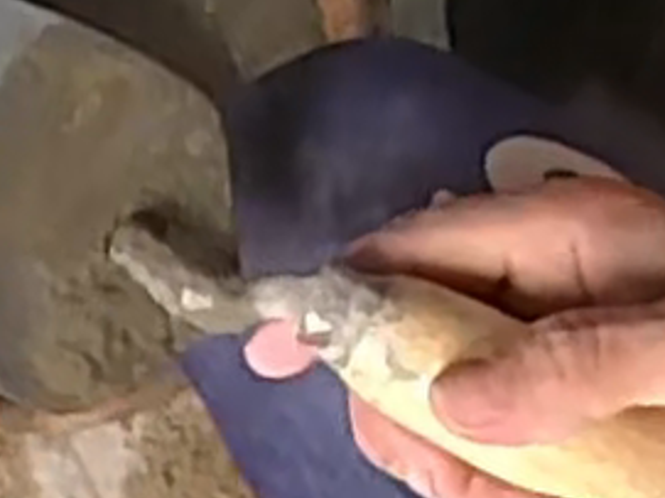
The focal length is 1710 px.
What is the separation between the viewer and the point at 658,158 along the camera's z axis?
2.259 feet

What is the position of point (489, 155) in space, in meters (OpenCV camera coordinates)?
(0.040, -0.024, 0.453)

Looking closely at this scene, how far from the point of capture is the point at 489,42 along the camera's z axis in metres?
0.69

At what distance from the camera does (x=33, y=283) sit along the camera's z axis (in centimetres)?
39.7

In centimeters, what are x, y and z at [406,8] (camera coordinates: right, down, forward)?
(2.5, -8.3, 59.7)

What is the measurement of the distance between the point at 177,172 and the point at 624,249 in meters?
0.11

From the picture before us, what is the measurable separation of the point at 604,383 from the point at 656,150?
34.6cm

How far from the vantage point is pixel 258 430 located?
1.542ft

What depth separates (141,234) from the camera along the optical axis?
404 mm

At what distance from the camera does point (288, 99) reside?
0.46m

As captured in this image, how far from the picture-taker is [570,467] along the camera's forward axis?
1.238 ft

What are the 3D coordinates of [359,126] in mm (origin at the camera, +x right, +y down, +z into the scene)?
(7, -32, 456)

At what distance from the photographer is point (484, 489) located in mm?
387

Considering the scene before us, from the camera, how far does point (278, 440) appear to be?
0.47 meters
